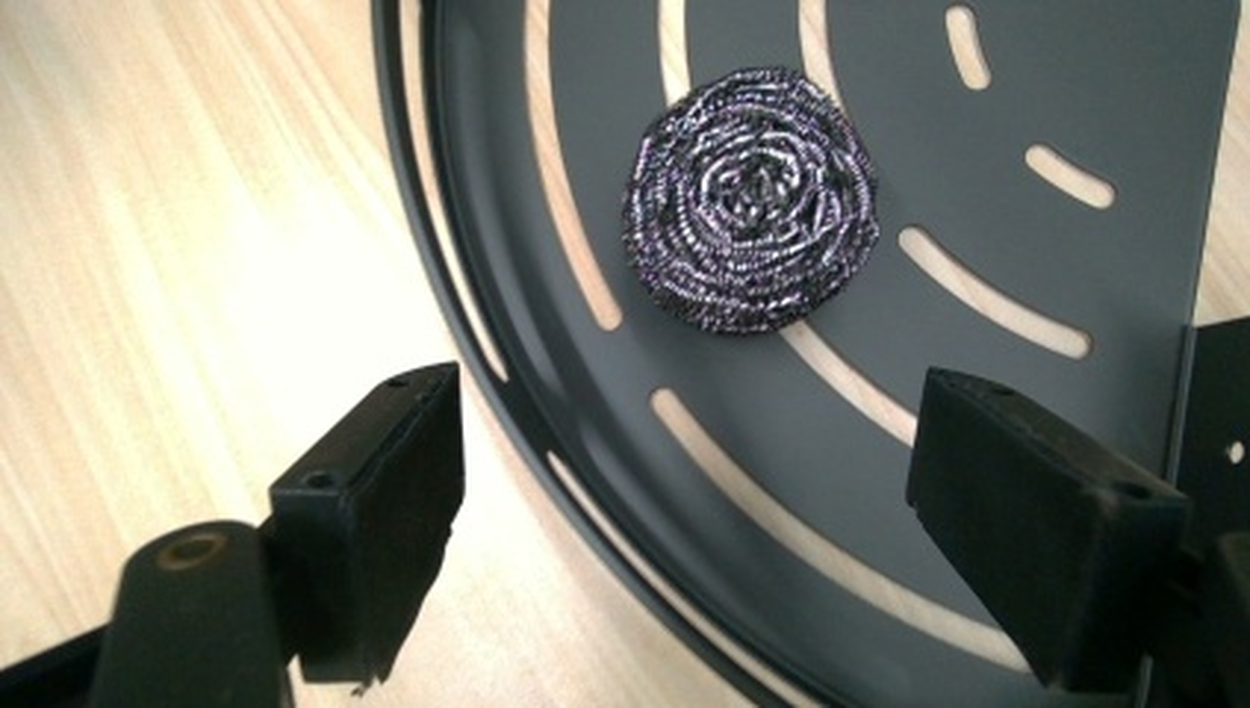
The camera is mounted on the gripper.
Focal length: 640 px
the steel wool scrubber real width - 6 centimetres
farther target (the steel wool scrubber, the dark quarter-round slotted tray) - the dark quarter-round slotted tray
